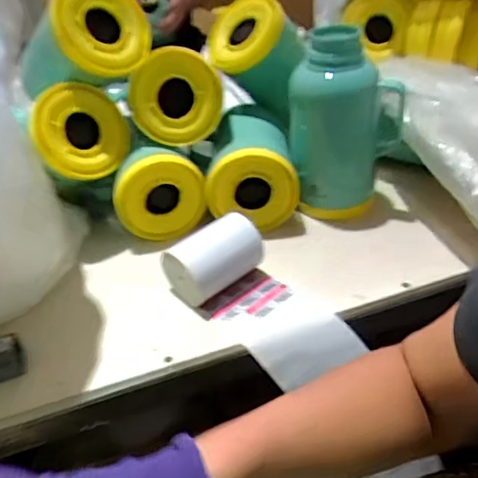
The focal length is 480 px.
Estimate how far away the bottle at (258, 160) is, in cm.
81.7
